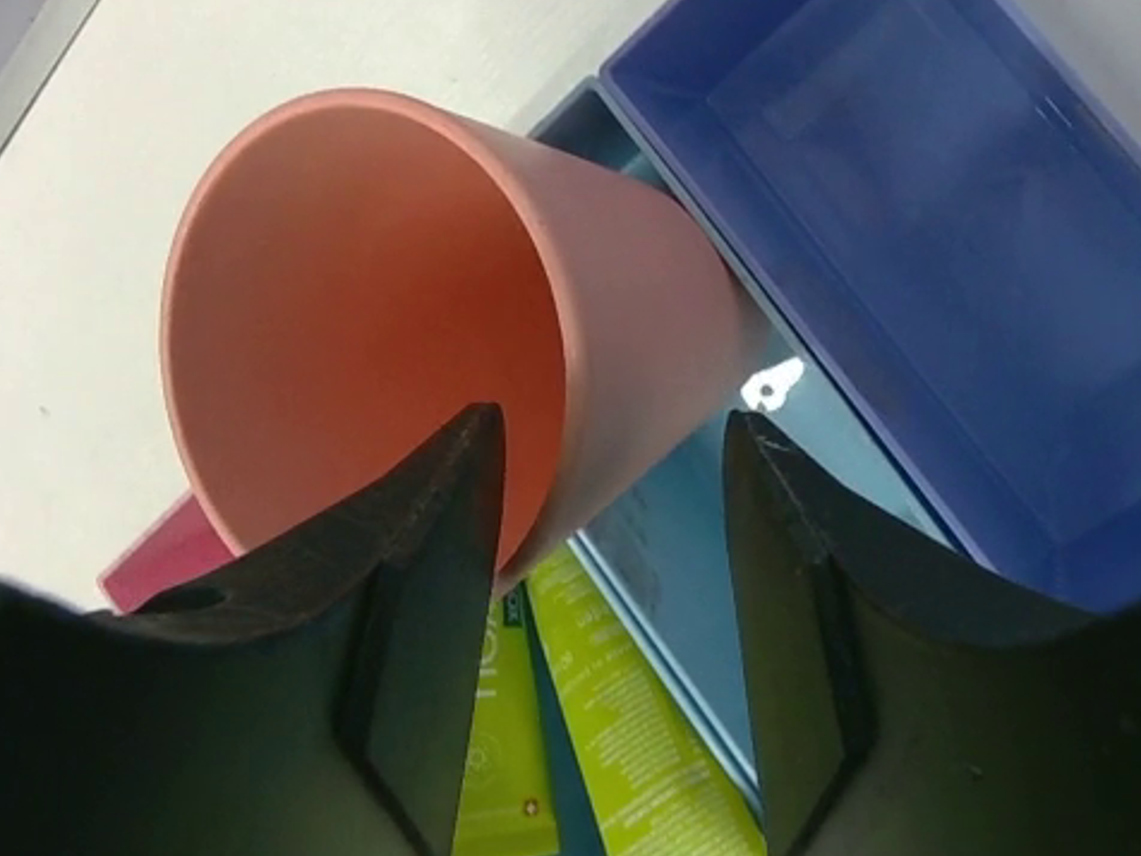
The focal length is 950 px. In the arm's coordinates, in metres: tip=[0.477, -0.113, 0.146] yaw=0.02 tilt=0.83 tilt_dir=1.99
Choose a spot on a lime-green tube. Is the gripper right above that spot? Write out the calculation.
Lime-green tube: at (677, 828)
Where the gripper would land: (609, 429)
Error right in the image ≈ -0.007 m (measured parallel to the ground, though from here the point appears right of the landing spot)
Error up in the image ≈ -0.108 m
Image right, in the arm's axes = (cos(yaw), sin(yaw)) = (cos(0.02), sin(0.02)) = (1.000, 0.020)
Image up, in the arm's axes = (-sin(yaw), cos(yaw)) = (-0.020, 1.000)
Move = error right × image right + error up × image up = -0.007 × (1.000, 0.020) + (-0.108) × (-0.020, 1.000) = (-0.005, -0.108) m
Target = tip + move = (0.477, -0.113) + (-0.005, -0.108) = (0.472, -0.221) m
Distance to move = √((-0.005)² + (-0.108)²) = 0.108 m
Lined up (within 0.02 m)? 0.108 ≥ 0.02, so no
